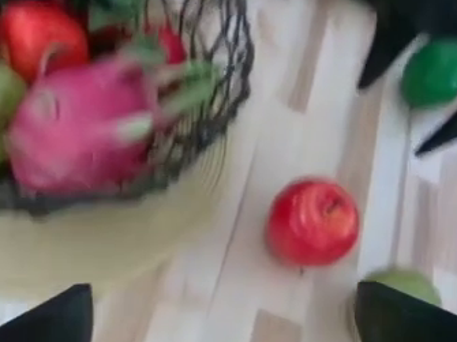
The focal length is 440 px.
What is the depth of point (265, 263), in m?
0.413
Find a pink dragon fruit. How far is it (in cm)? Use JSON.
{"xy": [90, 113], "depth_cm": 28.8}
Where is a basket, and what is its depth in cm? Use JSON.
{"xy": [197, 4], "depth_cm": 41.3}
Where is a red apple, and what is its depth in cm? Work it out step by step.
Position in the image: (311, 235)
Edges: (268, 222), (358, 222)
Size in the image = 358 - 268 = 90 px
True size ≈ 7.5 cm
Depth = focal length · true size / size in the image = 440 · 7.5 / 90 = 36.7 cm
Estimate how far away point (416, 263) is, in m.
0.459
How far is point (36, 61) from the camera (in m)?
0.341
